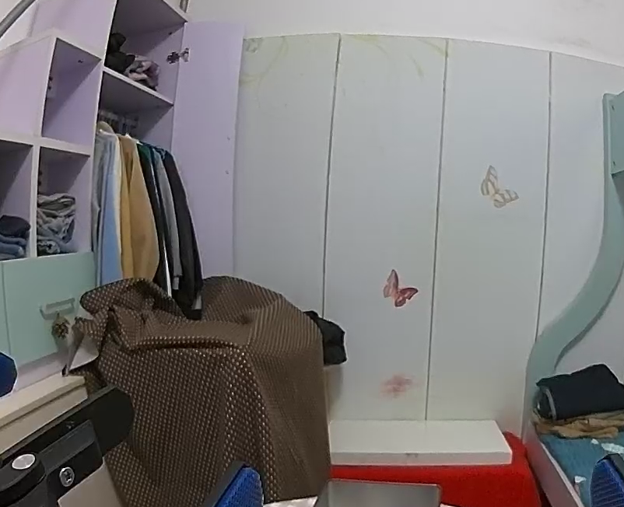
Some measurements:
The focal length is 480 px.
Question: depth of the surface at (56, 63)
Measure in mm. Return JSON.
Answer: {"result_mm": 1215}

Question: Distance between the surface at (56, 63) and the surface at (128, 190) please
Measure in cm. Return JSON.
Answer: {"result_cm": 47.7}

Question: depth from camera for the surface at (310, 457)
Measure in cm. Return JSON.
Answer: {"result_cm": 128.9}

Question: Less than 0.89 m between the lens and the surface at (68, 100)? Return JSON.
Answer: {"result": false}

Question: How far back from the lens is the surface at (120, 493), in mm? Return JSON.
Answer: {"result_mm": 1166}

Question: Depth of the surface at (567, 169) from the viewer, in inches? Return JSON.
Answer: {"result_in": 63.6}

